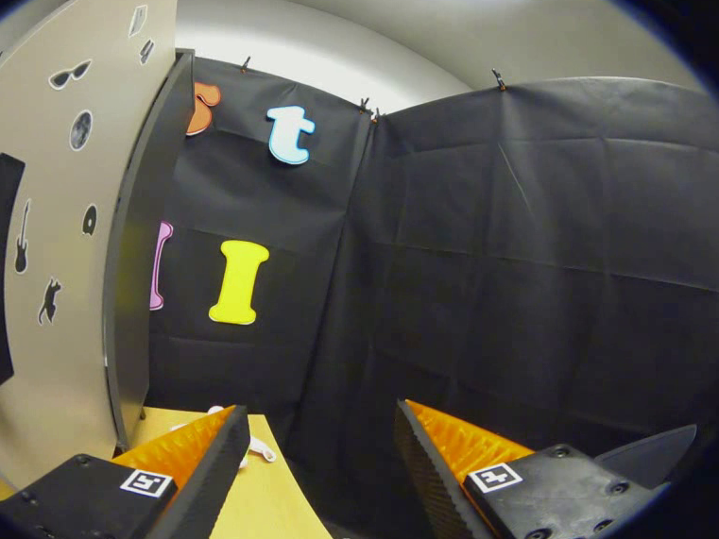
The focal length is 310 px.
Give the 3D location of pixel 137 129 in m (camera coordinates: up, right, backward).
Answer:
(0.189, -0.249, -0.246)

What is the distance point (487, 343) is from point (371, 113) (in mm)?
943

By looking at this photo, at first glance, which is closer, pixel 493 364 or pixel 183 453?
pixel 183 453

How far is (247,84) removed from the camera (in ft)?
2.42

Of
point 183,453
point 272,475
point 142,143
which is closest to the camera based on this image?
point 183,453

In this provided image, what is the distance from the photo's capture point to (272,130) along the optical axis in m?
0.79

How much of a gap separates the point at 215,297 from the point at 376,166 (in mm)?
672

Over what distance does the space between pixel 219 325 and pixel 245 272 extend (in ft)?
0.61

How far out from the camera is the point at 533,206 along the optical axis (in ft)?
1.98

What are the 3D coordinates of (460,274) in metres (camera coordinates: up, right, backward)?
(-0.012, 0.243, -0.701)

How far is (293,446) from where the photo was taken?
945 mm

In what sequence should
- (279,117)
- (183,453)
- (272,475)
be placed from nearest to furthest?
(183,453) < (272,475) < (279,117)

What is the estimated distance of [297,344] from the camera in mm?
912

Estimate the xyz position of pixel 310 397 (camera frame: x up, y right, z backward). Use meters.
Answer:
(-0.496, -0.155, -0.939)

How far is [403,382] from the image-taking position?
73.5 cm

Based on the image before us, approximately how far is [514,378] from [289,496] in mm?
557

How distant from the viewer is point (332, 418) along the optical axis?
33.98 inches

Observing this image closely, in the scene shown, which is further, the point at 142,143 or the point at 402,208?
the point at 402,208

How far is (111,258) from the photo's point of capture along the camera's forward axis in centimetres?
25.4

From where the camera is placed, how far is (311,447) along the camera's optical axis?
88.9cm

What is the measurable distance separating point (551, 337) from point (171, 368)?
0.97 metres

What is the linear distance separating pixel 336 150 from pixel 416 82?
0.73 m
